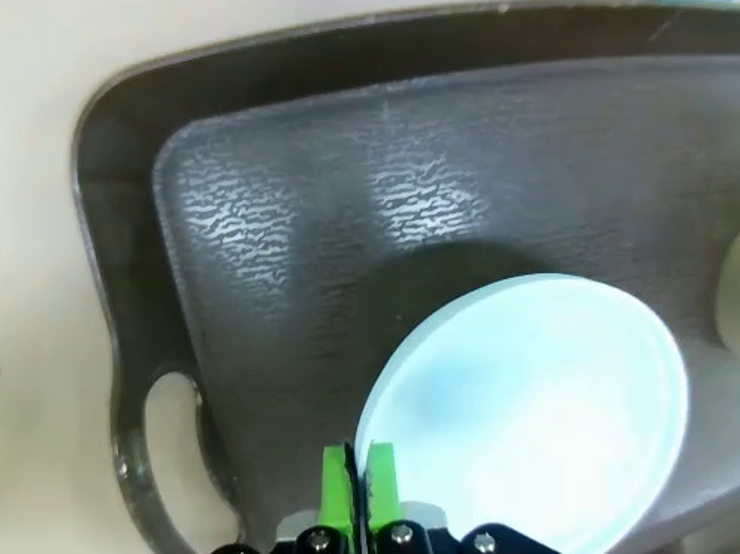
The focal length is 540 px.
camera proximity point (112,236) vs point (731,108) ... point (112,236)
estimated 3D distance, point (497,514) to point (352,45) ... 164 millimetres
3D dist point (399,130) to point (112,236) ... 106 millimetres
point (497,514) depth value ... 166 millimetres
excess range of point (332,366) relative to point (87,45) ... 42 millimetres
